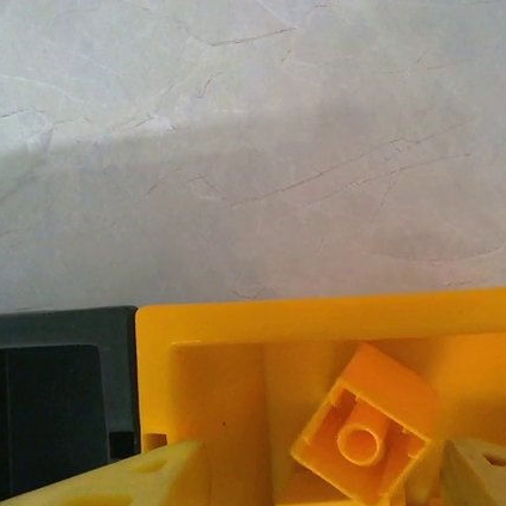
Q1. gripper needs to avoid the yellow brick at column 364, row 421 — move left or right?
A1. left

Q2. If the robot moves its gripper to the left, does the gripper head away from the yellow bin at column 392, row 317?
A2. yes

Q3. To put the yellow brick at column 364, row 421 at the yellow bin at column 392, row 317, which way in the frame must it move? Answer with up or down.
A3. up

